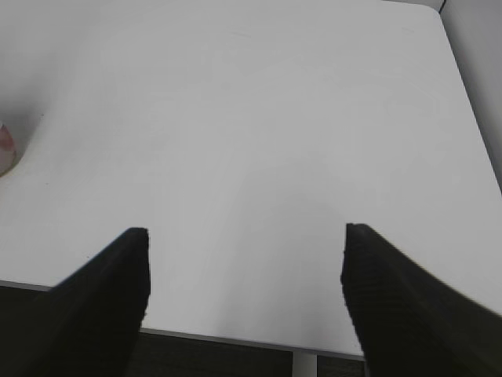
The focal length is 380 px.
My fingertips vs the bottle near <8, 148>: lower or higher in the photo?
lower

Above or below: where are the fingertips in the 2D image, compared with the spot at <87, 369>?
above

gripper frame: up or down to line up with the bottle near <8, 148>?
down

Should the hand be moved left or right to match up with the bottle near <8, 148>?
left

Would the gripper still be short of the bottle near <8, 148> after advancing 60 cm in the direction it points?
no

